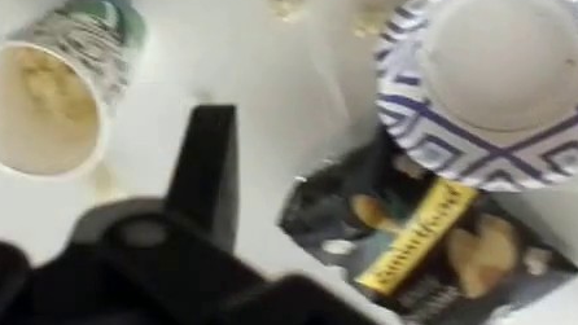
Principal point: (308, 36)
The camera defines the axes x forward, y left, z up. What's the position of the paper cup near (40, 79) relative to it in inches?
[23.4, 6.6, -1.1]
